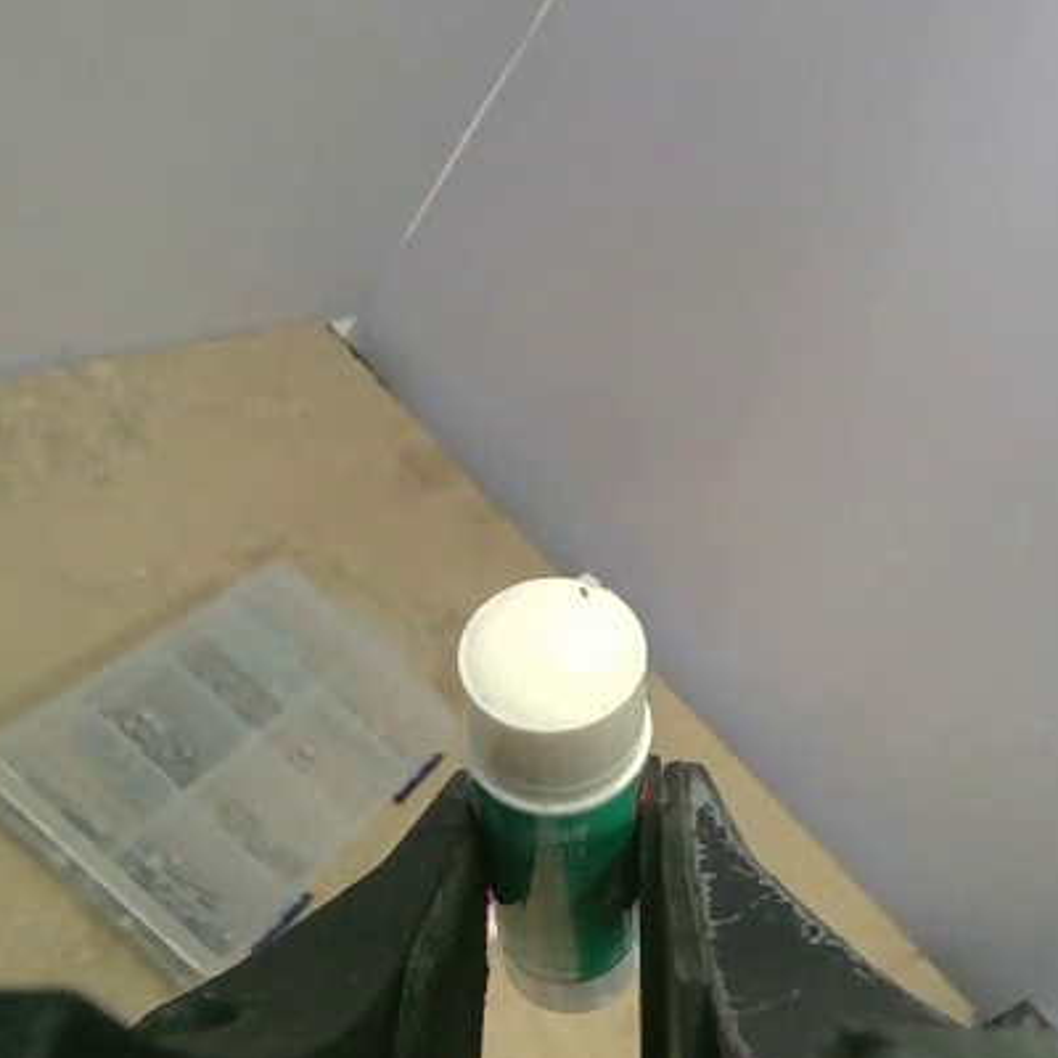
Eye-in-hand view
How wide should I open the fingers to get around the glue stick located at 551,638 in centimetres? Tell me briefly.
The physical width of the glue stick located at 551,638 comes out to 1.6 centimeters.
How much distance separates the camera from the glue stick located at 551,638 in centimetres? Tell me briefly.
The camera sees the glue stick located at 551,638 at a depth of 10.7 centimeters.
